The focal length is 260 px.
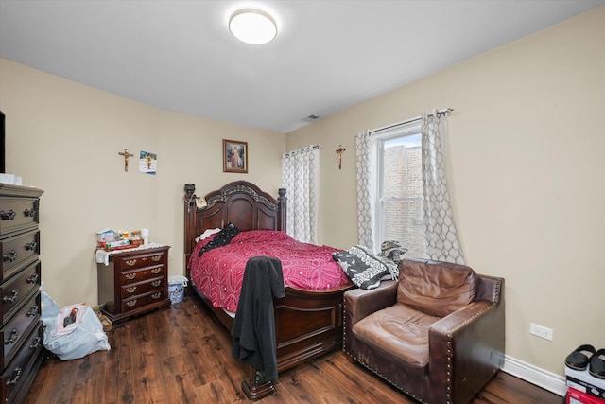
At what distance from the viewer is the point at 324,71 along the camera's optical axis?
264 centimetres

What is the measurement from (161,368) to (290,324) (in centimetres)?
112

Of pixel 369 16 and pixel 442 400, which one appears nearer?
pixel 442 400

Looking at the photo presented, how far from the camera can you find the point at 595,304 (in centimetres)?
176

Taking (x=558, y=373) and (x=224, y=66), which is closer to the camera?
(x=558, y=373)

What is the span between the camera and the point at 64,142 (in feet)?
9.34

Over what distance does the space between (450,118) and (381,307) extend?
1.91 meters

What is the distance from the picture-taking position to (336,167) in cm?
383

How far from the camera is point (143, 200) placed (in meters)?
3.50

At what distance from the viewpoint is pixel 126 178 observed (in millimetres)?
3344

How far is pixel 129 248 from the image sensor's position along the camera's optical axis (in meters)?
3.05

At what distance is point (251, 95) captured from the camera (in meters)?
3.22

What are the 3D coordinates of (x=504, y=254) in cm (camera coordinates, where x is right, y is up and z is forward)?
(170, -44, 217)

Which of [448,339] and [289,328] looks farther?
[289,328]

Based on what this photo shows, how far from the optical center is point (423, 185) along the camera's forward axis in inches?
104

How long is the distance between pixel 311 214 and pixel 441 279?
2.22 metres

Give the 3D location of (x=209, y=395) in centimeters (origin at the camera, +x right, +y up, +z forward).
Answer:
(-65, -135, 179)

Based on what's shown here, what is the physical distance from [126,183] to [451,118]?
3870 millimetres

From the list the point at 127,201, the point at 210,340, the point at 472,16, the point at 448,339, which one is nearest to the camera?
the point at 448,339

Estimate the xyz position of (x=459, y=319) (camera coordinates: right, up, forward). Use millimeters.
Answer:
(1049, -781, 1717)

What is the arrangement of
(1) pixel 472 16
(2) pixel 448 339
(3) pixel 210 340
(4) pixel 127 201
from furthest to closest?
(4) pixel 127 201
(3) pixel 210 340
(1) pixel 472 16
(2) pixel 448 339

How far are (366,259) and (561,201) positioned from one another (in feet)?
5.06

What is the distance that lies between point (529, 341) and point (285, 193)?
143 inches
